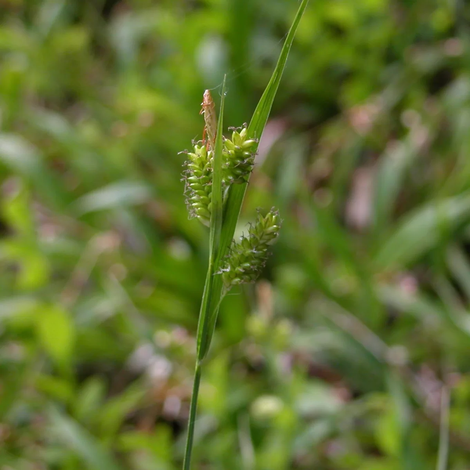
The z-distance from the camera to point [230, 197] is 5.0 inches.
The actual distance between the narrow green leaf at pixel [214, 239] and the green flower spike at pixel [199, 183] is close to 0.4 inches.
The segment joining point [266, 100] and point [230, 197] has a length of 0.6 inches.
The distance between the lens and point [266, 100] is 4.8 inches.
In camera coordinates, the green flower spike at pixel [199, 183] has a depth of 4.9 inches.
